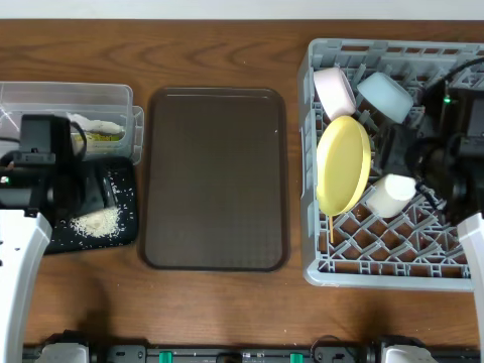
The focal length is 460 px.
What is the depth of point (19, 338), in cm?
45.5
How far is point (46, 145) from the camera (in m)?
0.558
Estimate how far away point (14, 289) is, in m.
0.446
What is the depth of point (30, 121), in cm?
56.0
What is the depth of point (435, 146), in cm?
57.5
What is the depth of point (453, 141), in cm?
52.9
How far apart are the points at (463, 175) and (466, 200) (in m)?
0.026
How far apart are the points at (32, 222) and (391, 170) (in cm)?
47.0
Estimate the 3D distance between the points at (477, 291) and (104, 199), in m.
0.479
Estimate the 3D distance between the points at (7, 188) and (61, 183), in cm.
6.2
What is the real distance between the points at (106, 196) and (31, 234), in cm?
22.6
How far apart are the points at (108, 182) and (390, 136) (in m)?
0.411
